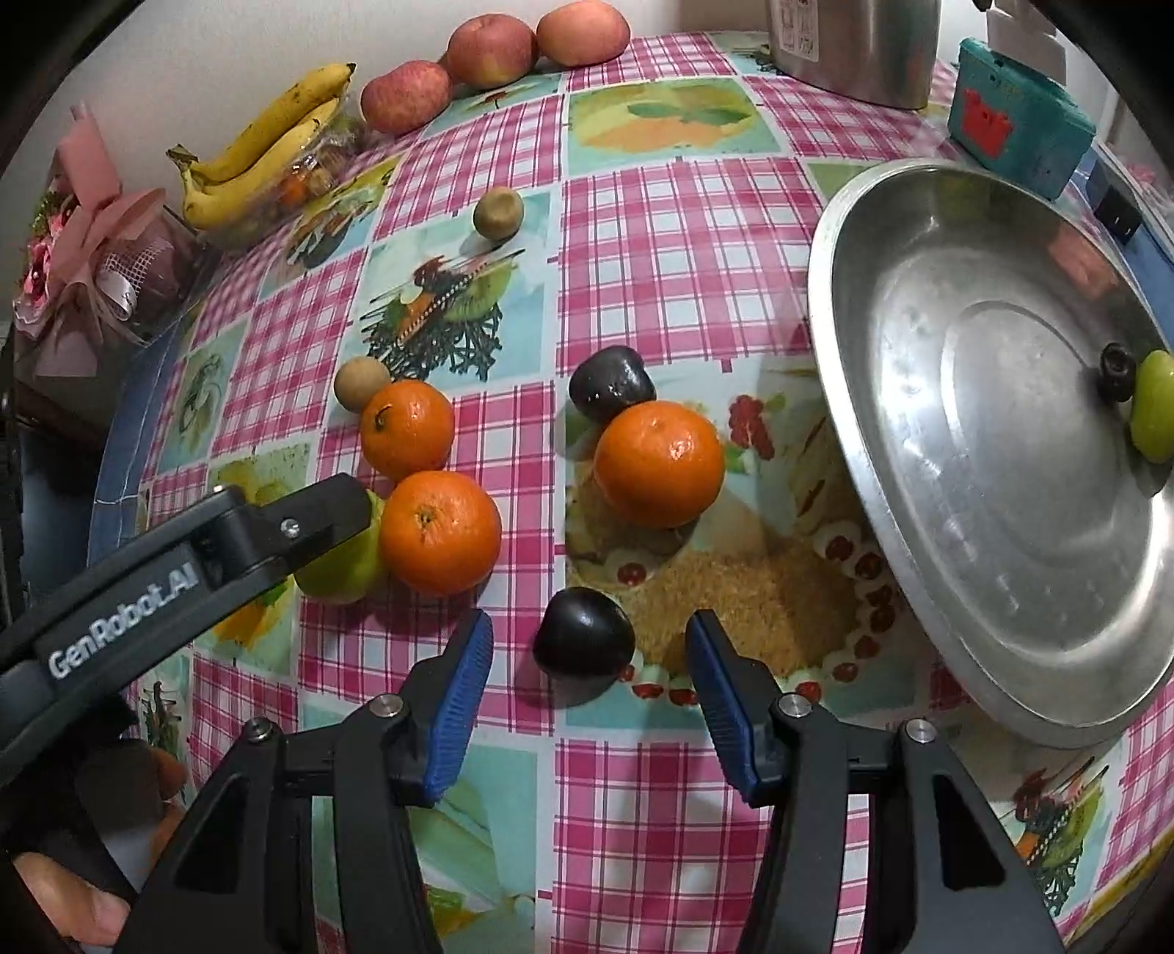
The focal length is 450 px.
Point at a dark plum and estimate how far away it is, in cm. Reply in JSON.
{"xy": [582, 641], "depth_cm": 11.6}
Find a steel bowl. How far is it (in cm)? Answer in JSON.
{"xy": [954, 514], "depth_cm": 11.1}
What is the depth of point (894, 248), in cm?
12.6
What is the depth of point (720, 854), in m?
0.105
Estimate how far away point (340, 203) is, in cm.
25.0
